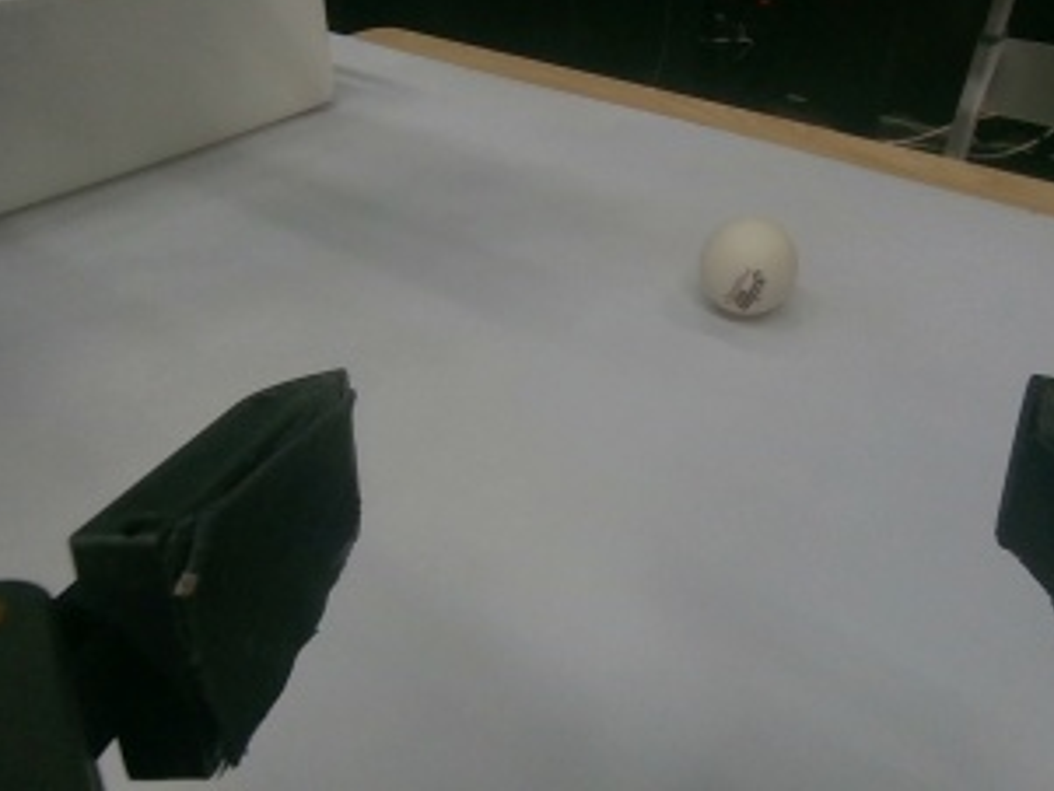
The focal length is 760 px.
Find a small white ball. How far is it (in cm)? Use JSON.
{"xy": [747, 257], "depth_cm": 29.6}
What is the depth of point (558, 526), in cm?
23.1
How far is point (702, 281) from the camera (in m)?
0.316
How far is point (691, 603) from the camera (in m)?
0.210
